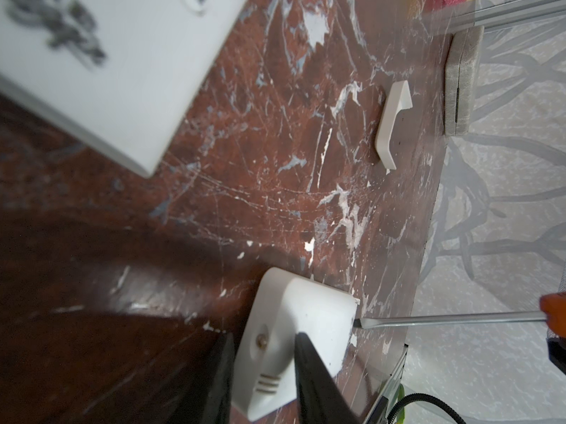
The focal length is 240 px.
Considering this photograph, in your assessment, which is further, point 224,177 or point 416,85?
point 416,85

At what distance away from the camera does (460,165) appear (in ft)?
1.947

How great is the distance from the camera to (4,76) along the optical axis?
0.028 meters

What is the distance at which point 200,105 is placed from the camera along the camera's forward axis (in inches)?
2.72

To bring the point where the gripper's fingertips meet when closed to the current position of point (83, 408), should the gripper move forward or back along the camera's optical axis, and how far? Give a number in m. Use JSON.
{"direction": "back", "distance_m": 0.037}

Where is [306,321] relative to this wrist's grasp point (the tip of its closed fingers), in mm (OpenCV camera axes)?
(19, -6, 12)

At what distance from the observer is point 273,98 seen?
0.094 m

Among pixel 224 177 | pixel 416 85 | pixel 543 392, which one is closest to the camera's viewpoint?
pixel 224 177

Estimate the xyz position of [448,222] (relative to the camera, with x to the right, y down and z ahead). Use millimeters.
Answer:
(383, 22, 595)

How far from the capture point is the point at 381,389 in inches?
16.65

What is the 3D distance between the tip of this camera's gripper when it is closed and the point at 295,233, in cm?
5.2

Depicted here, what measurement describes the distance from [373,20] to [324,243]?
0.437 feet

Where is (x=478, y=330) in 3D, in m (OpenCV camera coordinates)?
(0.415, 0.237, 0.551)

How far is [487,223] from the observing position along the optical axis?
559 millimetres

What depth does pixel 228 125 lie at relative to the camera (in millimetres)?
78

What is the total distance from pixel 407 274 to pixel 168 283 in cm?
44.6

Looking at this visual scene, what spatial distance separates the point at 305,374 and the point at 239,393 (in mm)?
33

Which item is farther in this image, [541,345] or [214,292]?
[541,345]

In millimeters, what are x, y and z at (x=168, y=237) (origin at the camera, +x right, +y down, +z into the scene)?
(-34, 7, 68)

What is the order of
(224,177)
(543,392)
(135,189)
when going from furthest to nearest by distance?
(543,392)
(224,177)
(135,189)

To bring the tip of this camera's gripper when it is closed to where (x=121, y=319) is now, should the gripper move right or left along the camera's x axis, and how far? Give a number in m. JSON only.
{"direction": "left", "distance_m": 0.034}

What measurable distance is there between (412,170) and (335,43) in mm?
241

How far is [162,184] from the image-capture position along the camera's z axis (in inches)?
2.51

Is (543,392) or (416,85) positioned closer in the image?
(416,85)

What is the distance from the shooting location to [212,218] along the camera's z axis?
79mm

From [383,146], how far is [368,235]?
2.97 inches

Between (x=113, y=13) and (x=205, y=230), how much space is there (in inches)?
2.18
